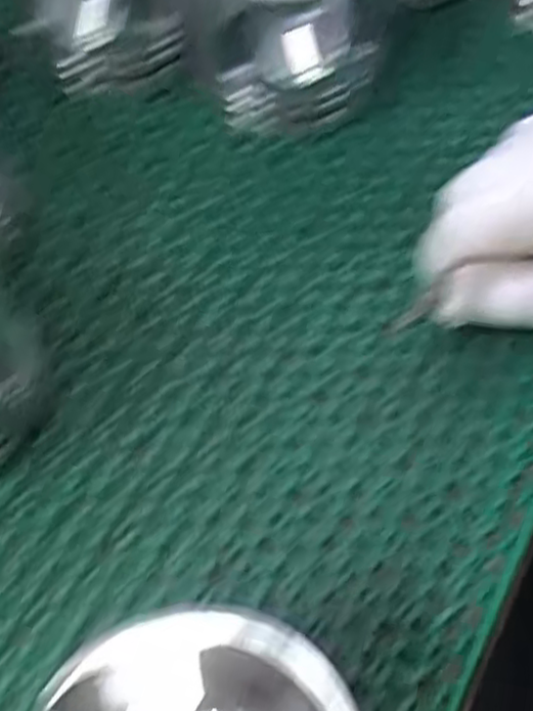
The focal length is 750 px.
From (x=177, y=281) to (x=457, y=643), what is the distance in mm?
186

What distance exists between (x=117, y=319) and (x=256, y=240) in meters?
0.071

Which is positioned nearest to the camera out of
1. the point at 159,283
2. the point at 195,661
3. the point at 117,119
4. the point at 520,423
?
the point at 195,661

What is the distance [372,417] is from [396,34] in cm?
19.2

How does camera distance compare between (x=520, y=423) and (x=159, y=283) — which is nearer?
(x=520, y=423)

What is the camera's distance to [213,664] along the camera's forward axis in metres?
0.188

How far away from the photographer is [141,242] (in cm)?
34.2

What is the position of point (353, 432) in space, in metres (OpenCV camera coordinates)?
(0.035, 0.031, 0.297)

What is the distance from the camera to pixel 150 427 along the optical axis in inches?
11.71

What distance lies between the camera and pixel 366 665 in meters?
0.254

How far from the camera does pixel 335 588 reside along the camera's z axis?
267 mm

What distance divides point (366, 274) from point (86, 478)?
14.6cm

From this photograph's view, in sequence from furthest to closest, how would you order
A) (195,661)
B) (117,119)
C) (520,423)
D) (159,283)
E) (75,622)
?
(117,119) > (159,283) > (520,423) > (75,622) > (195,661)

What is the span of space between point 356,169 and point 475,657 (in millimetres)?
220

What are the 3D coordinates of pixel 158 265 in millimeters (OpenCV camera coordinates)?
(-47, -38, 336)

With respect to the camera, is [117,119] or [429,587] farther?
[117,119]

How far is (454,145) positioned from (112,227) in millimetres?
165

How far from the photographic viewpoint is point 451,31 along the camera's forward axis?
15.42 inches

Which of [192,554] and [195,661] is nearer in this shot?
[195,661]

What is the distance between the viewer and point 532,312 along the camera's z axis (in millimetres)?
282

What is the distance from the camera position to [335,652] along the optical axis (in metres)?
0.257

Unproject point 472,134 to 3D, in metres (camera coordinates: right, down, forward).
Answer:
(0.097, -0.103, 0.370)

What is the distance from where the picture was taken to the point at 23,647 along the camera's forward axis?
25.7cm
